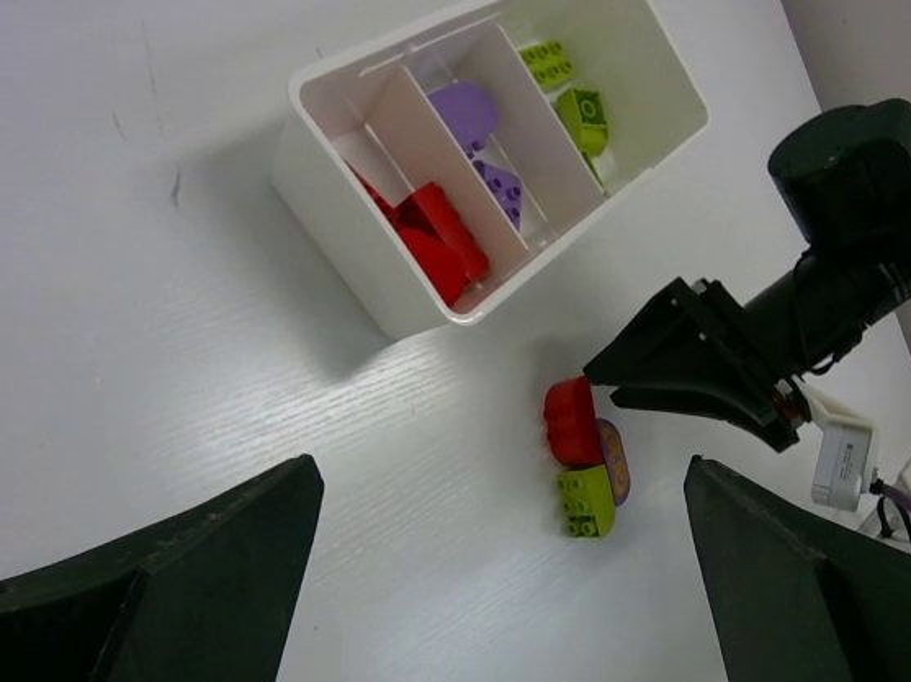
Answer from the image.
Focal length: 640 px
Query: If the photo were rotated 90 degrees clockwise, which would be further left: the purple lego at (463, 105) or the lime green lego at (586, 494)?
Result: the lime green lego
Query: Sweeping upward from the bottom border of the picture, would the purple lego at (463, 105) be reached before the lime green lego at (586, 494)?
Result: no
